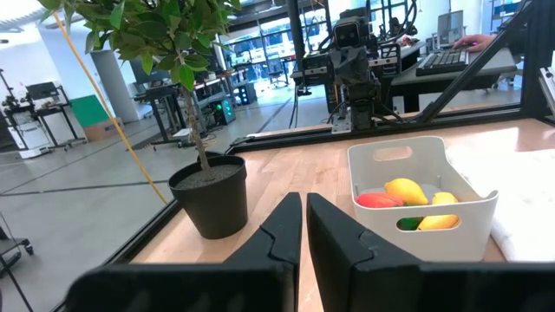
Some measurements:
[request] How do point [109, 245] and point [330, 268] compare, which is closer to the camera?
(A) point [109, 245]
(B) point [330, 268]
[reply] B
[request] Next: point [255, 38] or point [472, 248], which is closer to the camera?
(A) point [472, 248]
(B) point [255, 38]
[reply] A
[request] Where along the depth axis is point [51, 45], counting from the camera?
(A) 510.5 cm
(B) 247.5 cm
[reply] A
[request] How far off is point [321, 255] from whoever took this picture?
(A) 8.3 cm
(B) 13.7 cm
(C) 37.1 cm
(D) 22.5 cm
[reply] A
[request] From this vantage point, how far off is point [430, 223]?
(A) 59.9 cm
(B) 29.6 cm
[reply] B
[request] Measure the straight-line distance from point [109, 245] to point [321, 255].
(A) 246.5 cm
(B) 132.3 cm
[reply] A
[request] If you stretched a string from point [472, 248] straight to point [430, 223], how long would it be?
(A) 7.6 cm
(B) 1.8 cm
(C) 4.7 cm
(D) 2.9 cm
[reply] C
